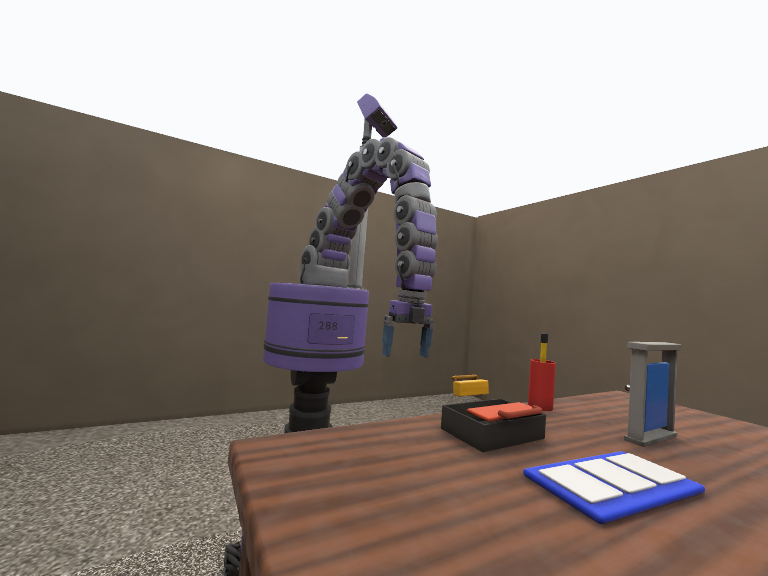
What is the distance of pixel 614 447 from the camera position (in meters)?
0.746

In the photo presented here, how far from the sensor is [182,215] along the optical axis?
2.645 metres

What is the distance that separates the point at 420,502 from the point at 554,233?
3336mm

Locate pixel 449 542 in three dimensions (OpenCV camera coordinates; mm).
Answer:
(79, 308, 405)

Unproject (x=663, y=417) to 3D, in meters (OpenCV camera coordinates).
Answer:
(0.697, 0.323, 0.835)

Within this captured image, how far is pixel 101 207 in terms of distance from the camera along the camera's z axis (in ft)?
7.861

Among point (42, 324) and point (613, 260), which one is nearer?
point (42, 324)

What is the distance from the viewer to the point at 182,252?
264.6 cm

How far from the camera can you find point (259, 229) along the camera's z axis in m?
2.935

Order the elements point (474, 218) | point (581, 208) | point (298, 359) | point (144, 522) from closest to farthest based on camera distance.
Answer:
point (298, 359)
point (144, 522)
point (581, 208)
point (474, 218)

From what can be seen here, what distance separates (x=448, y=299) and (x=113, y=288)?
10.406 feet

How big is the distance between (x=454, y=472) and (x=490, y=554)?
0.613 ft

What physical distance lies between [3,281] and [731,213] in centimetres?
475.8

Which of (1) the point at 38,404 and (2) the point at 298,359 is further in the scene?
(1) the point at 38,404

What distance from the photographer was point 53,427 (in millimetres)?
2275

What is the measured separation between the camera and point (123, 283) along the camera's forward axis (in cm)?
246.1

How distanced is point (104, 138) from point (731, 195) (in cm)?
433.2

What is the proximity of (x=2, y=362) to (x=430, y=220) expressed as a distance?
2965 millimetres

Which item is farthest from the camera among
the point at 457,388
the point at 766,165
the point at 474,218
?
the point at 474,218

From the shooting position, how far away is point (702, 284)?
2296 mm

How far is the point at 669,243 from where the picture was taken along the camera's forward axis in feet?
8.122

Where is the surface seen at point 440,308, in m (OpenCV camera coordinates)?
(0.669, 0.243, 3.959)

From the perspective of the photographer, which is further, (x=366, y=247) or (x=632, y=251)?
(x=366, y=247)
